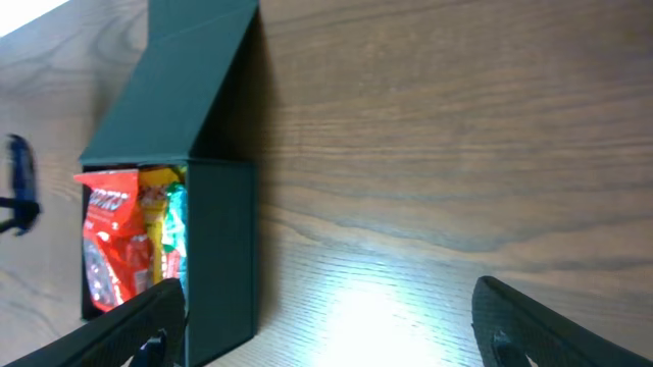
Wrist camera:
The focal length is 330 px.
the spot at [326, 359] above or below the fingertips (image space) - below
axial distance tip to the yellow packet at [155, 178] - 239 mm
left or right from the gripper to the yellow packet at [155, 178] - left
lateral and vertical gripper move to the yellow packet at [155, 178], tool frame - left 176 mm, then down 68 mm
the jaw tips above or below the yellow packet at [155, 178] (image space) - below
